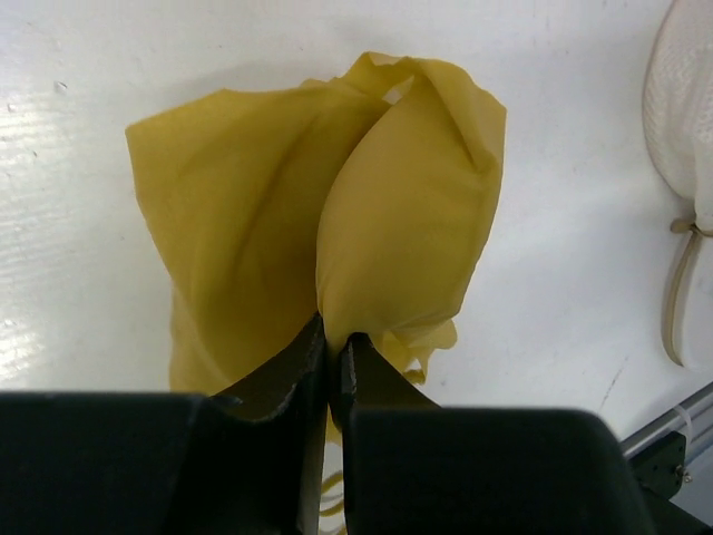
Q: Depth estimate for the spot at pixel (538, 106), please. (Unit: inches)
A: 10.1 inches
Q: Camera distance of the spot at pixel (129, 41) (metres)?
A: 0.159 metres
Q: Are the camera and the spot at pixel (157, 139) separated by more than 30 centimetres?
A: no
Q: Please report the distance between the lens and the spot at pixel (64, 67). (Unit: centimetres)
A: 15.2 centimetres
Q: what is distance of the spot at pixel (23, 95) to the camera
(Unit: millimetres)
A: 149 millimetres
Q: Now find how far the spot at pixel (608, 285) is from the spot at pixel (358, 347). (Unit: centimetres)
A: 28.8 centimetres
